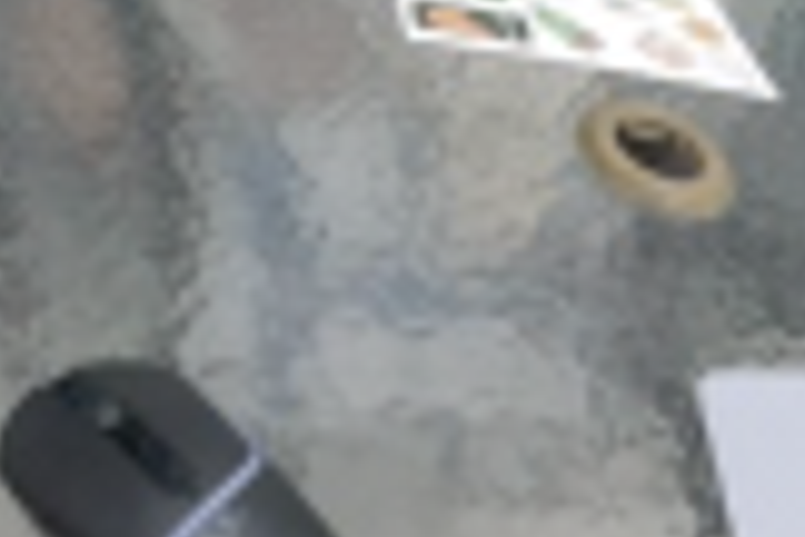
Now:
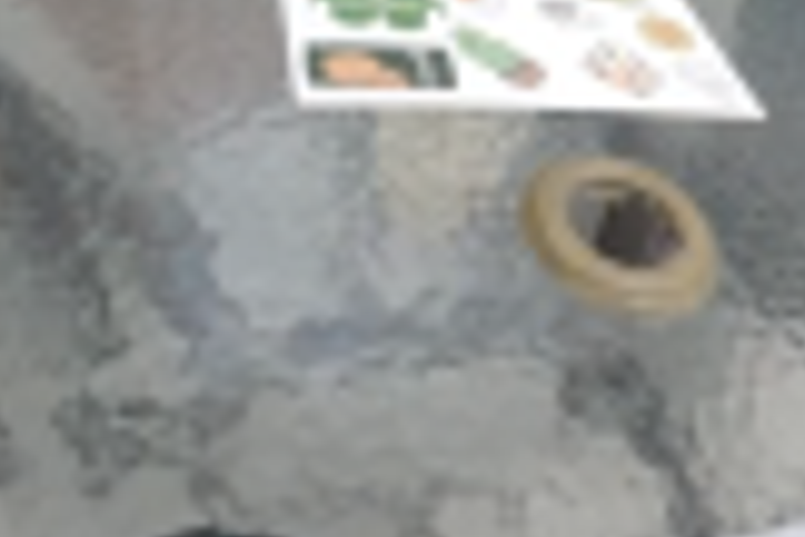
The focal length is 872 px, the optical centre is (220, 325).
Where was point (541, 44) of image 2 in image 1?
[601, 24]
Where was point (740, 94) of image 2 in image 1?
[759, 80]
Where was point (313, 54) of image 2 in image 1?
[418, 7]
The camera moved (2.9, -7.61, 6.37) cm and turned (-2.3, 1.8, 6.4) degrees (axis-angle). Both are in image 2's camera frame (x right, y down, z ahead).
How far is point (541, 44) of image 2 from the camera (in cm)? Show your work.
Match in image 1: (601, 24)
Lens distortion: too large to triangulate
Depth by eye ≈ 35.6 cm
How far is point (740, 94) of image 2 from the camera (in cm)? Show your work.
Match in image 1: (759, 80)
Lens distortion: too large to triangulate
Depth by eye ≈ 34.0 cm
